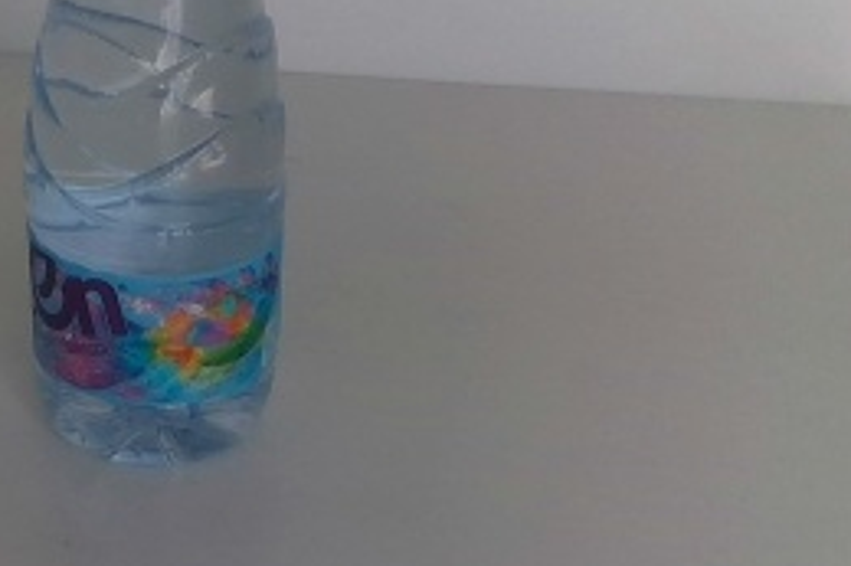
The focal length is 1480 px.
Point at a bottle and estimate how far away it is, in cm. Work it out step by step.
Location: (155, 109)
Opposite edges: (27, 121), (283, 121)
Apparent size = 283 - 27 = 256 px
Actual size: about 6.2 cm
Depth = focal length * actual size / apparent size = 1480 * 6.2 / 256 = 35.8 cm
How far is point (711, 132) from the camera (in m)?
0.61
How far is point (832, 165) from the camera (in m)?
0.58
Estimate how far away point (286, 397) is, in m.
0.42
